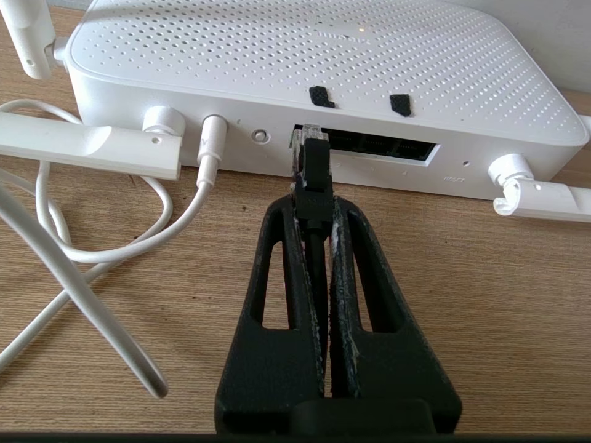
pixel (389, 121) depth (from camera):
140 millimetres
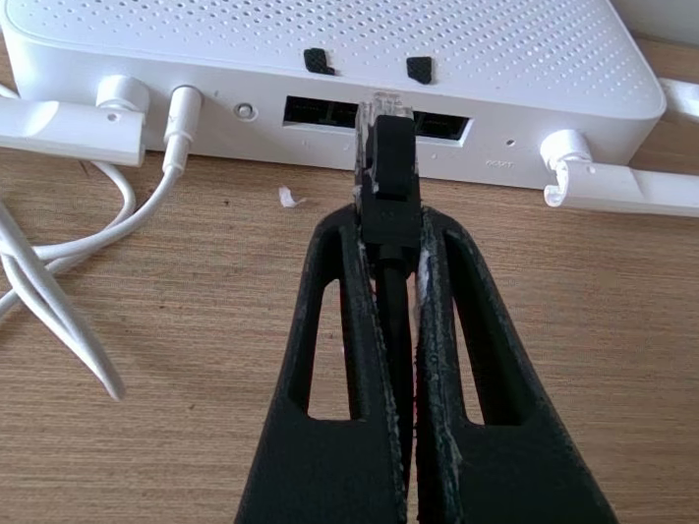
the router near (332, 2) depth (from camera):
197 millimetres
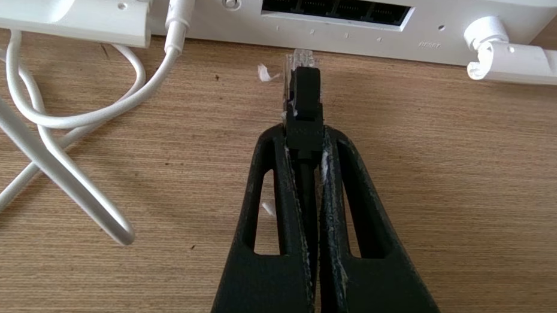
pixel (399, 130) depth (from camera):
144 millimetres
